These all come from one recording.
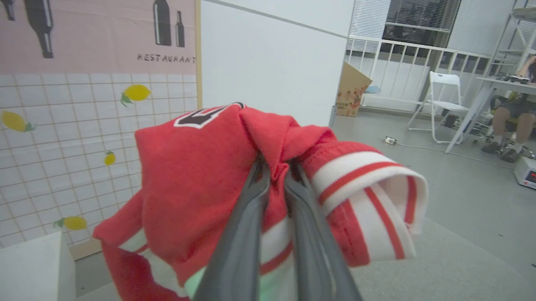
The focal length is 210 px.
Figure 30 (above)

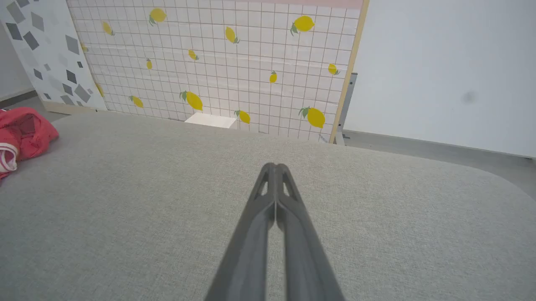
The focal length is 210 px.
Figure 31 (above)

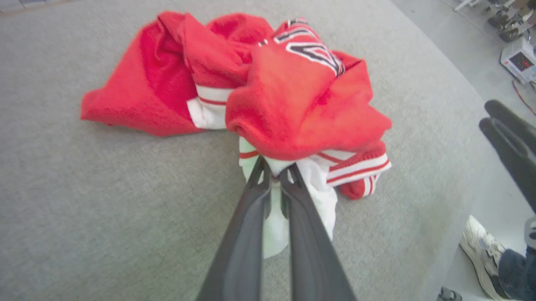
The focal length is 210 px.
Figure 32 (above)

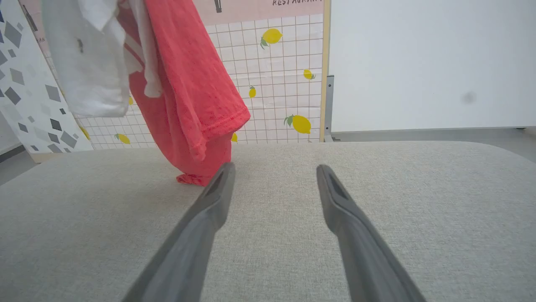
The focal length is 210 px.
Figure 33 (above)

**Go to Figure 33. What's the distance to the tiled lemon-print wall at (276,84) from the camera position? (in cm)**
Around 77.2cm.

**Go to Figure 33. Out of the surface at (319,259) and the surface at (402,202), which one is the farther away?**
It's the surface at (402,202).

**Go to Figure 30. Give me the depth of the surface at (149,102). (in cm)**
59.0cm, roughly.

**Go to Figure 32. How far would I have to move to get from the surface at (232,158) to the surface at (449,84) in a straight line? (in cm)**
About 39.4cm apart.

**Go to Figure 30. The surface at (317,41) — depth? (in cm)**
The camera is 115.7cm from the surface at (317,41).

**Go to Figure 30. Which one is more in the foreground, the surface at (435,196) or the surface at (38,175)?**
The surface at (38,175), by the look of it.

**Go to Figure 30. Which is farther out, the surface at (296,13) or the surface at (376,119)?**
The surface at (376,119) is farther.

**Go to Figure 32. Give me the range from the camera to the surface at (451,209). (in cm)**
Looks like 22.0cm.

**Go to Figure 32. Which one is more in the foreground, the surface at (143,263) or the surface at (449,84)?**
The surface at (143,263) is closer.

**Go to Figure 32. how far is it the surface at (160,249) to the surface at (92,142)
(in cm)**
The distance is about 9.0cm.

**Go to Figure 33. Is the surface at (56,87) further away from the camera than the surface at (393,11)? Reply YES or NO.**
YES

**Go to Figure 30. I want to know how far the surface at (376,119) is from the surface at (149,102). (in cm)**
Estimated: 271.3cm.

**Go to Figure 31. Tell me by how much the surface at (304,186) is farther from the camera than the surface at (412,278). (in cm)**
by 9.6cm

